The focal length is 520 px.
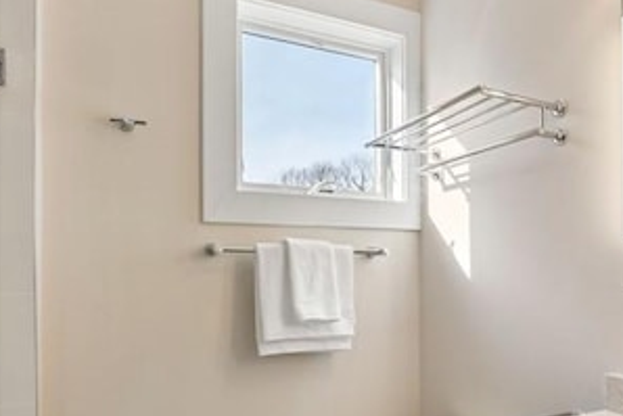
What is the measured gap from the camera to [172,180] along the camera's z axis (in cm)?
176

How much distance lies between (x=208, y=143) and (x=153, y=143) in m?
0.16

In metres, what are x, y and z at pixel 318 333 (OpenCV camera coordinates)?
(0.04, 0.43, 1.75)

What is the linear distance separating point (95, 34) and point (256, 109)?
529mm

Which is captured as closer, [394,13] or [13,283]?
[13,283]

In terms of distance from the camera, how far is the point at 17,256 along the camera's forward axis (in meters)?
1.49

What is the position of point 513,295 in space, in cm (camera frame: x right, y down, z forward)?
(63, 27, 152)

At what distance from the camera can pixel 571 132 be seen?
1381 millimetres

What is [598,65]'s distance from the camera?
4.33 ft

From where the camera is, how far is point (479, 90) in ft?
4.55

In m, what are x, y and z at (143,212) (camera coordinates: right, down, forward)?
(-0.51, 0.03, 1.71)

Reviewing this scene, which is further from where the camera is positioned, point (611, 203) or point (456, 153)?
point (456, 153)

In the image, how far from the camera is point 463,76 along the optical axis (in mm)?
1872

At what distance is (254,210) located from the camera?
1820 mm

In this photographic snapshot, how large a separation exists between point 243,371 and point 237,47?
1.09 metres

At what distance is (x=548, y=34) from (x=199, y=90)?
1.08 m

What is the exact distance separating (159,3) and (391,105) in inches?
34.8

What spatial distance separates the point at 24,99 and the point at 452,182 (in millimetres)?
1322

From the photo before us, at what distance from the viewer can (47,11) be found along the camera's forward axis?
1711 millimetres

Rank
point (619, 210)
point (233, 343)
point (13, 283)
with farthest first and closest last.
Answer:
point (233, 343) → point (13, 283) → point (619, 210)

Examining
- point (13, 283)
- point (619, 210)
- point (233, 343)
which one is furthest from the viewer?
point (233, 343)

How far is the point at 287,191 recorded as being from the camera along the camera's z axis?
1892 millimetres
